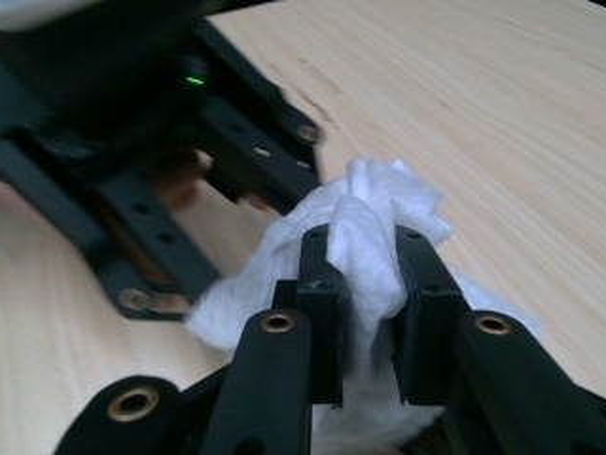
Q1. the depth at pixel column 436, row 95? (Unit: cm) Return JSON.
A1. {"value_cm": 29.6}

Q2. In the actual world, the white wet wipe near column 374, row 251 is how far from pixel column 601, row 127? (Unit: cm) Return JSON.
A2. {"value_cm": 27.3}

Q3. What depth does the camera see the white wet wipe near column 374, row 251 at? (Unit: cm) Return JSON.
A3. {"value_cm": 8.2}

Q4. Tell me which of pixel column 601, row 127 and pixel column 510, row 207 sits nearer to the lens. Return JSON.
A4. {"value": "pixel column 510, row 207"}

Q5. Can you tell how far pixel column 59, row 328 is from the camera? (Unit: cm) Return JSON.
A5. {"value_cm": 18.3}

Q6. Now find how far pixel column 481, row 33 is from pixel column 588, row 148. (Unit: cm) Return JSON.
A6. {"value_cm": 16.6}

Q7. What is the distance between pixel column 601, row 200 and pixel column 436, row 95, measured point to point? (Unit: cm) Return JSON.
A7. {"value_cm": 12.9}

